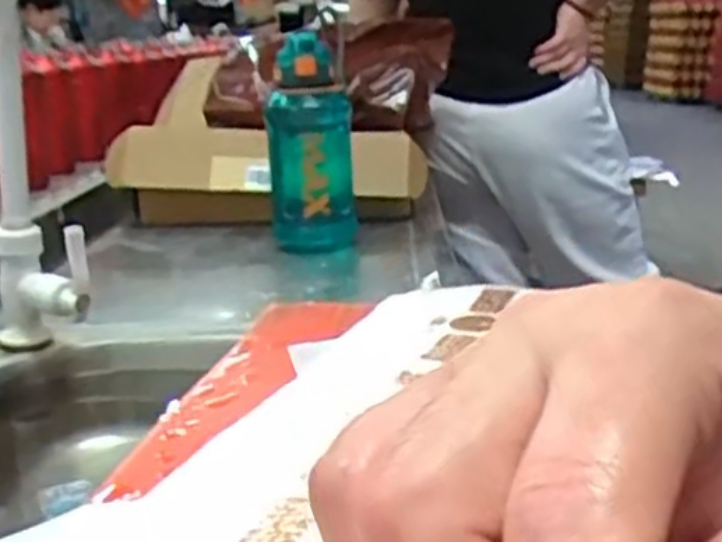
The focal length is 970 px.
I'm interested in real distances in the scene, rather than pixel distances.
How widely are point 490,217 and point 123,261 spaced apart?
770mm

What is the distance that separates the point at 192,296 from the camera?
36.97 inches

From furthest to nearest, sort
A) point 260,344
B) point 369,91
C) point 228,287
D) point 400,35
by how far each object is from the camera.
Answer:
1. point 400,35
2. point 369,91
3. point 228,287
4. point 260,344

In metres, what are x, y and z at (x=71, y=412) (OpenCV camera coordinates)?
(-0.228, 0.112, 0.768)

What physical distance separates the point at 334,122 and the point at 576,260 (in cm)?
80.9

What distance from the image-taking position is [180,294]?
0.945 m

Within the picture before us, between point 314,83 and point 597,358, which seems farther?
point 314,83

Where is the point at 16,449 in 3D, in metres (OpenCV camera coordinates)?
(-0.239, 0.123, 0.675)

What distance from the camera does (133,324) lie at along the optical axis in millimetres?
822

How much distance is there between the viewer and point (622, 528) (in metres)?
0.124

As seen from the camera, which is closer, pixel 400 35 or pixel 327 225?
pixel 327 225

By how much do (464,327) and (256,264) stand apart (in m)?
0.365

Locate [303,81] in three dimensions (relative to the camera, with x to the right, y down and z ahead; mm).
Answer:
(-62, -204, 1050)

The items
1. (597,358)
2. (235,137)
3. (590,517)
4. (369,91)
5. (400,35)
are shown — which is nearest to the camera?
(590,517)

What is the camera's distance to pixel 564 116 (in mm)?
1641

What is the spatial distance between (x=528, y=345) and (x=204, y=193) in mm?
1096

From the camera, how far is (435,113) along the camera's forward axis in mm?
1556

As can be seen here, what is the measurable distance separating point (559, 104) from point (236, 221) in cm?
65.7

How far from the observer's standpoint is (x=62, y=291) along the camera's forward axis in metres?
0.739

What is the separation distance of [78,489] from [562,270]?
1306 mm

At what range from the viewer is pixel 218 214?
4.101 feet

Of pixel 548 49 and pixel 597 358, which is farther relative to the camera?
pixel 548 49

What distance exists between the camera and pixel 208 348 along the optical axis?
79.4 centimetres
